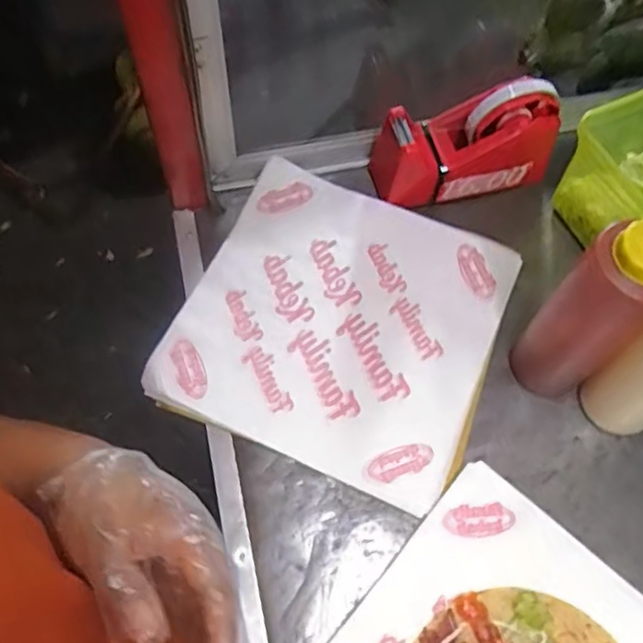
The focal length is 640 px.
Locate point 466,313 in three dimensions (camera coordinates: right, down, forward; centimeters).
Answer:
(12.7, -0.7, 56.6)

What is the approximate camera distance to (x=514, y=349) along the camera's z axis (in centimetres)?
54.8

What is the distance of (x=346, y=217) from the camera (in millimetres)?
600

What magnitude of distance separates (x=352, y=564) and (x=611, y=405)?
0.781 feet

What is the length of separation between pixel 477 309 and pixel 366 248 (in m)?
0.114

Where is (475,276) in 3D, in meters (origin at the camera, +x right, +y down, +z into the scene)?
(0.137, -0.040, 0.577)

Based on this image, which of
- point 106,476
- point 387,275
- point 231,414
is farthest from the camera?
point 387,275

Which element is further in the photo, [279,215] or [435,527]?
[279,215]

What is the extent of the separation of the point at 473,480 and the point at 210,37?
0.385 m

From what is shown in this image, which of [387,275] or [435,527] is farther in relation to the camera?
[387,275]

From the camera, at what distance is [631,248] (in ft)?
1.260

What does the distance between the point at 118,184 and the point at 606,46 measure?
139.6cm

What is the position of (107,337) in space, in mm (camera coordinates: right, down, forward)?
(-590, 44, 1738)

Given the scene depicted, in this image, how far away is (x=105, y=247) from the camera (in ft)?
6.045

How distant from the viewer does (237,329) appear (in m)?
0.550

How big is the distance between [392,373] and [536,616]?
0.207 m

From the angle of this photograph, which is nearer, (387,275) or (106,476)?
(106,476)

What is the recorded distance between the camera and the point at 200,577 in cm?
33.3

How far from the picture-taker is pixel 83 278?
180.3 centimetres

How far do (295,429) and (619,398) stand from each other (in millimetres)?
253

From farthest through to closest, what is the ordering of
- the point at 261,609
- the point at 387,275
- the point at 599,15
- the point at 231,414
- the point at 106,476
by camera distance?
the point at 599,15 > the point at 387,275 > the point at 231,414 > the point at 261,609 > the point at 106,476

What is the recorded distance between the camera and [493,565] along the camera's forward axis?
470 mm

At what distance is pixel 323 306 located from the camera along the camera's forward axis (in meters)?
0.565
